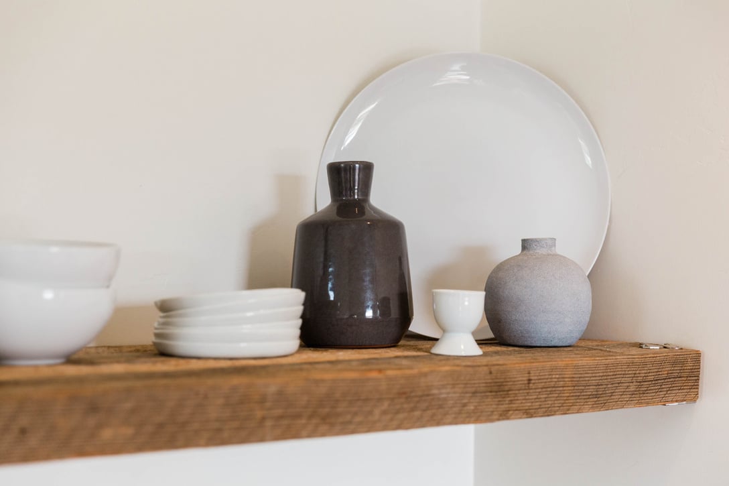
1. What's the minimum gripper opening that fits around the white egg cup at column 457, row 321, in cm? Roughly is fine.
Approximately 4 cm.
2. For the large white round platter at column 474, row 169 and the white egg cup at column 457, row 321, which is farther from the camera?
The large white round platter is the more distant one.
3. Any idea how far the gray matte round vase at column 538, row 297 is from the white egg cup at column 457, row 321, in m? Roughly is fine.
Best guess: 0.10 m.
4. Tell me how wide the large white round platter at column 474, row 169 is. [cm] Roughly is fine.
My estimate is 33 cm.
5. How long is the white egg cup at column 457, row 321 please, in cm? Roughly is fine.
Best guess, 6 cm.
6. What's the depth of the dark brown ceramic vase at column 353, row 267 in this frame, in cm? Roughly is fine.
104 cm.
